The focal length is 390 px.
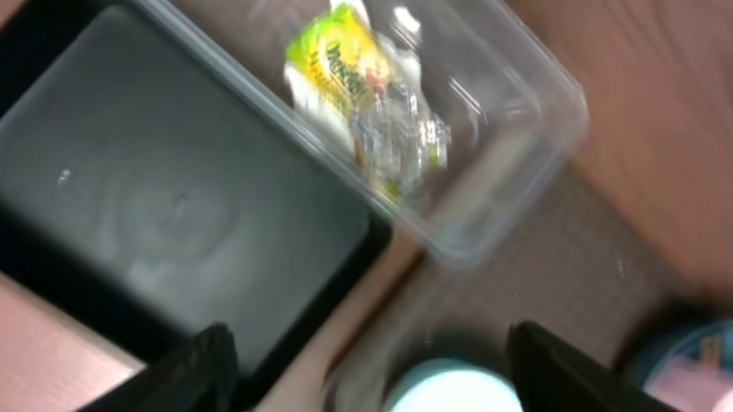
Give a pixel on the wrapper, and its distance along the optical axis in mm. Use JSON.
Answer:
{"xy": [355, 101], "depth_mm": 288}

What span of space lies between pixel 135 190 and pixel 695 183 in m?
0.489

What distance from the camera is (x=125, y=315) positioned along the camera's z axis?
0.286m

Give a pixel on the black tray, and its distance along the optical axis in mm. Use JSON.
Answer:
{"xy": [149, 204], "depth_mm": 284}

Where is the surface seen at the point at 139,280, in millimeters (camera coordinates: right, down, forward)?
(-167, 54, 286)

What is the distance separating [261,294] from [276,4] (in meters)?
0.220

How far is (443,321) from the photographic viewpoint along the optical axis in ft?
1.079

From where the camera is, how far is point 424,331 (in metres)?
0.326

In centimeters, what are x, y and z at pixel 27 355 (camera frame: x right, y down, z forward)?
(-24.3, 10.7, 27.9)

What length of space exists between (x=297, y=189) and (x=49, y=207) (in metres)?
0.172

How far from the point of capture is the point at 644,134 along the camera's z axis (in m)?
0.355

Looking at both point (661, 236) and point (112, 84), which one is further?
point (661, 236)

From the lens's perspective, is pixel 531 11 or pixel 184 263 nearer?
pixel 184 263

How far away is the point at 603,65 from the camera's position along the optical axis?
0.344m

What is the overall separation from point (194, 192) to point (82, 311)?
0.384ft

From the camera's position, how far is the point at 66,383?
0.284 meters

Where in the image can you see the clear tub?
(518, 75)

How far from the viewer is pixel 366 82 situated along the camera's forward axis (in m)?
0.286

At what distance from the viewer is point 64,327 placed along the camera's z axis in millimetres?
281

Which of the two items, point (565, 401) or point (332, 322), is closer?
point (565, 401)
